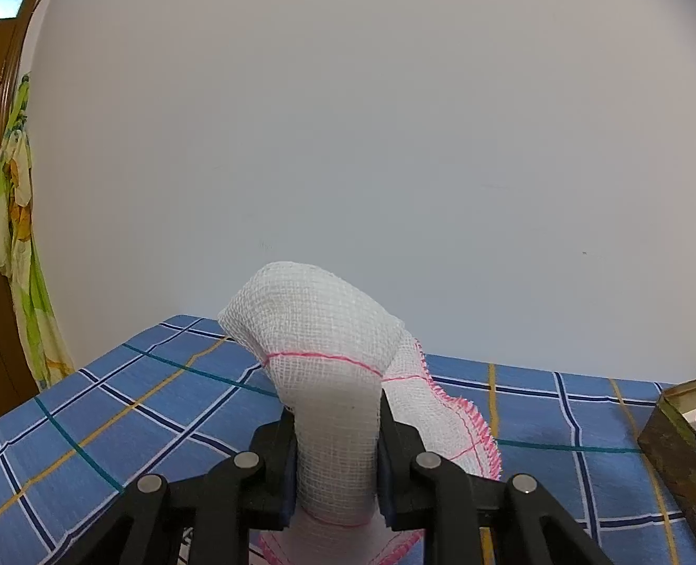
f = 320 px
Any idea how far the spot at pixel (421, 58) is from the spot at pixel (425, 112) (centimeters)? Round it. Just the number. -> 7
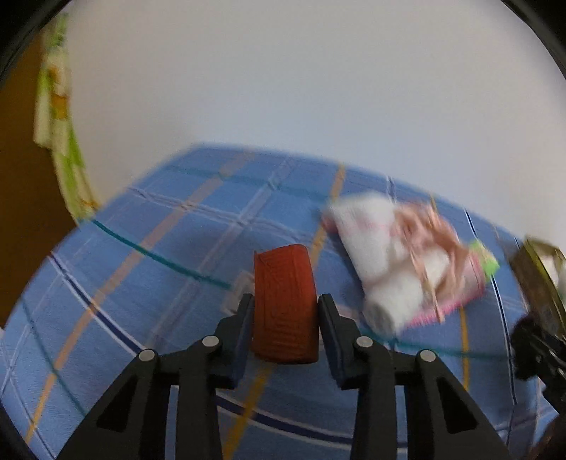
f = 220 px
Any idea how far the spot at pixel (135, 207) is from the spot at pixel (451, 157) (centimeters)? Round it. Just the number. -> 49
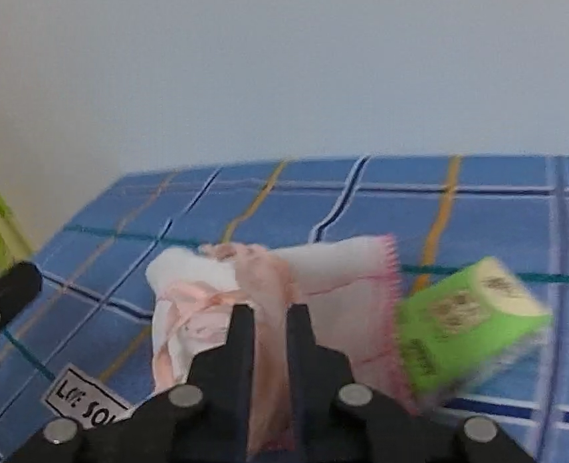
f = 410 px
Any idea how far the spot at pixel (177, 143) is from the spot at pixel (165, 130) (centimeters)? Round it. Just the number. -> 2
